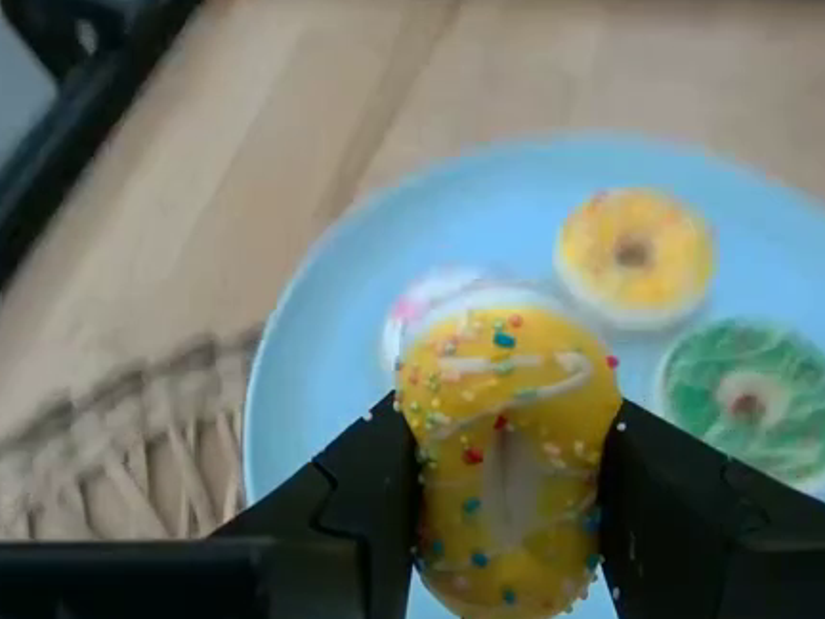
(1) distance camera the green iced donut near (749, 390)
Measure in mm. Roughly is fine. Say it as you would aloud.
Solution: One hundred thirty-nine millimetres.
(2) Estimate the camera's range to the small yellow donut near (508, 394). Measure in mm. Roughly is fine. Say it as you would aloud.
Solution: Eighty-two millimetres.
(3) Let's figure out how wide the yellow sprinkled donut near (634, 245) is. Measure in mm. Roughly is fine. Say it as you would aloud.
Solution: Thirty-nine millimetres.
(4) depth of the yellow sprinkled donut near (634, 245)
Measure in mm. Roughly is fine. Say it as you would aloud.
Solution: One hundred sixty-three millimetres.
